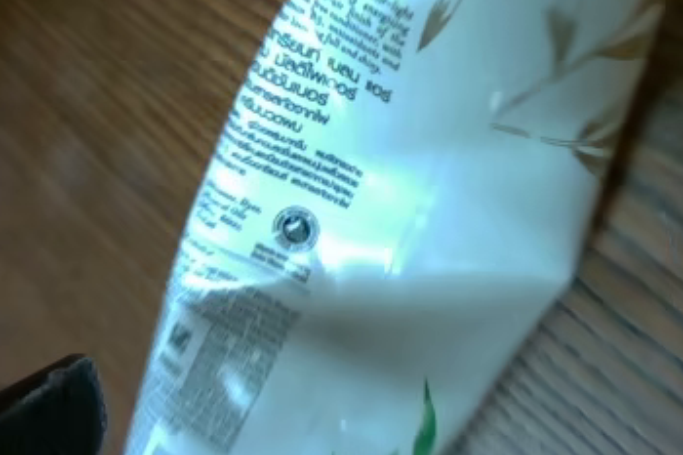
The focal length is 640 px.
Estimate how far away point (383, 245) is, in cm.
11.2
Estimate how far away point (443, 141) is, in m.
0.107
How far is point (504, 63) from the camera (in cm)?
10.2
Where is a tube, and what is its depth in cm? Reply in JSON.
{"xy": [387, 227], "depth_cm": 11.2}
